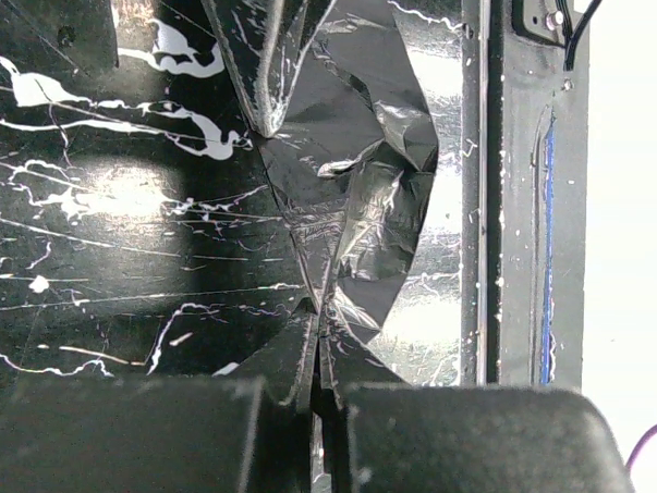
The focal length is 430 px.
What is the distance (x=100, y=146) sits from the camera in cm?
18.6

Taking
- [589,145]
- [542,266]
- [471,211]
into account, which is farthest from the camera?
[589,145]

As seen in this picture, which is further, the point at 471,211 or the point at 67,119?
the point at 471,211

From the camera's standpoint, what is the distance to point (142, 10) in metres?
0.193

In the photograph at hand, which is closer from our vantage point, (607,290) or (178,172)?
(178,172)

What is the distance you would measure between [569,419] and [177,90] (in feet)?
0.690

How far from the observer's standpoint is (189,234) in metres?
0.208

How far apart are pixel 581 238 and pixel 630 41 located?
0.212 m

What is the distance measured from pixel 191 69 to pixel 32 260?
0.113 meters

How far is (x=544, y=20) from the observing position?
337 mm

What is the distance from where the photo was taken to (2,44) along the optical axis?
167 mm

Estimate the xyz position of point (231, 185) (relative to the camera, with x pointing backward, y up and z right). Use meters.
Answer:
(-0.218, 0.031, -0.050)

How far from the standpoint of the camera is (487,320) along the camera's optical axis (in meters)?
0.340

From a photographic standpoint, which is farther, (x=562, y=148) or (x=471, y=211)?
(x=562, y=148)

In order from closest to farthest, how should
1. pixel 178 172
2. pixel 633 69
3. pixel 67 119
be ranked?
pixel 67 119 → pixel 178 172 → pixel 633 69

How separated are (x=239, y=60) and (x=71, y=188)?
0.382ft

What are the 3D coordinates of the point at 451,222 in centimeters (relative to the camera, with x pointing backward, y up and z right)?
(-30.4, 1.7, 8.8)

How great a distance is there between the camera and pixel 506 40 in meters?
0.329

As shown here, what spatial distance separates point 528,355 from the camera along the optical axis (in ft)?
1.167

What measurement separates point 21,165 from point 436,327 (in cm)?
25.5

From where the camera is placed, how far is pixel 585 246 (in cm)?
39.2

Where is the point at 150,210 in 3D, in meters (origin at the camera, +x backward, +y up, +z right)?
(-0.198, 0.017, -0.083)

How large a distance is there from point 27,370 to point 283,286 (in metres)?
0.122
